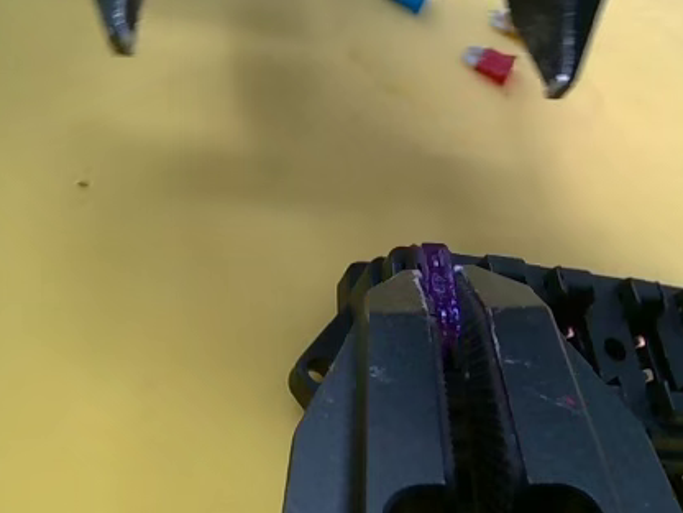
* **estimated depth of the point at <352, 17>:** 21.0 centimeters
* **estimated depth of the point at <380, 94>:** 18.7 centimeters
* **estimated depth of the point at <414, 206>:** 16.0 centimeters
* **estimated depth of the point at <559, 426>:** 6.4 centimeters
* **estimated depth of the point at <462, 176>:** 17.4 centimeters
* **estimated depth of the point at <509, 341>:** 7.4 centimeters
